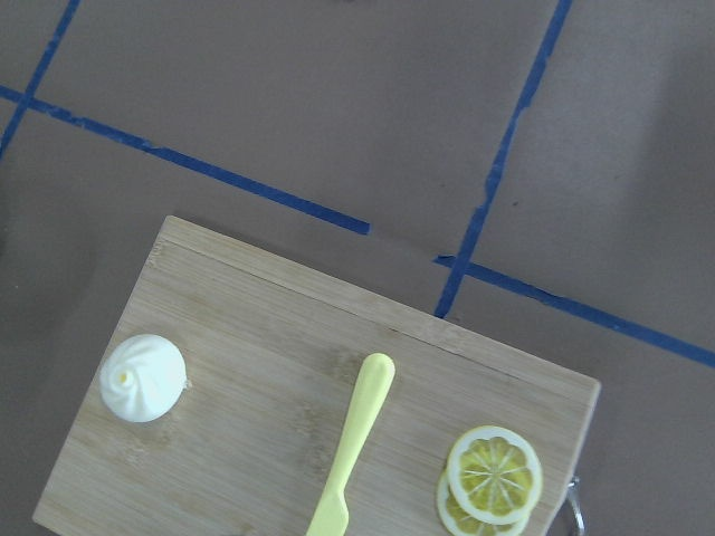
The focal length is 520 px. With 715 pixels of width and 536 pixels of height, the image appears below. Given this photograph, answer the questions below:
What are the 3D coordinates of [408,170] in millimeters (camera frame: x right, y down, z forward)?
(38, -73, 392)

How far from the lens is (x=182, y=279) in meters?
0.384

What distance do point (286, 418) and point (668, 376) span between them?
0.260 meters

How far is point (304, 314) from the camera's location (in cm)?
36.9

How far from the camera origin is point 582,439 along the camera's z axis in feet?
1.103

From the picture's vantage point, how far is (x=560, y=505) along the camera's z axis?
331mm

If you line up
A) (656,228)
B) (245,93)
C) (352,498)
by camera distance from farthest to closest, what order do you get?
(245,93), (656,228), (352,498)

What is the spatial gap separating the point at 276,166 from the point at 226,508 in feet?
0.821

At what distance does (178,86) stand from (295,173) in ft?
0.422

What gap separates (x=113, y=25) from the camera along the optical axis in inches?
17.55

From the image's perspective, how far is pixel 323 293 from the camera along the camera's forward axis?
1.213 feet

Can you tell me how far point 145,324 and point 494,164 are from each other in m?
0.284

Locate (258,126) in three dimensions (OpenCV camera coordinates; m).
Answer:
(-0.080, -0.112, 0.413)

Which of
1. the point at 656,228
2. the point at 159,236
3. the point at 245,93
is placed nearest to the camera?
the point at 656,228

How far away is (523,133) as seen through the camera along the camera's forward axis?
38.6 cm

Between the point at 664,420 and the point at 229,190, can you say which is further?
the point at 229,190

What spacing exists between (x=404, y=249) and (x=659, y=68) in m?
0.232

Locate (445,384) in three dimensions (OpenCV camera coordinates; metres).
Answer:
(0.058, 0.080, 0.348)

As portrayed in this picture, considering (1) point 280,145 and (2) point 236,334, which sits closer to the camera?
(2) point 236,334

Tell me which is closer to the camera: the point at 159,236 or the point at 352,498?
the point at 352,498

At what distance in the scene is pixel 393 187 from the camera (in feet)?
1.285

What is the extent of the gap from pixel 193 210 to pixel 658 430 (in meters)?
0.370

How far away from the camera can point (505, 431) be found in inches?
13.14
